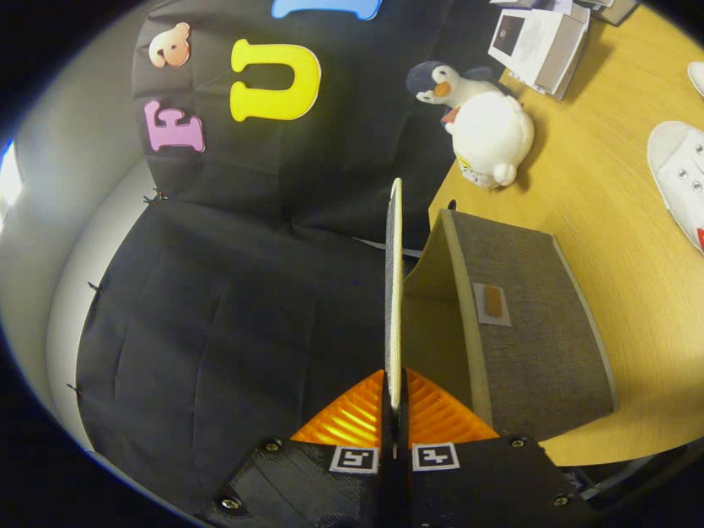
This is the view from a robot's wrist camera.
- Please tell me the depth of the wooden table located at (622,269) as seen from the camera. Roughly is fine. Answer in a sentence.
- The wooden table located at (622,269) sits about 175 millimeters away.
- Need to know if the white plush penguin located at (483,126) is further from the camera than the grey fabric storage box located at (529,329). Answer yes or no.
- yes
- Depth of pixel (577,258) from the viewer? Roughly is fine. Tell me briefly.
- 248 millimeters from the camera.
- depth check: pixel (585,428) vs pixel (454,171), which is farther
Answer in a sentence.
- Pixel (454,171) is further.
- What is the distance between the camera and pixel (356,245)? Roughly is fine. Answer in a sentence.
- The camera is 1089 millimeters from pixel (356,245).
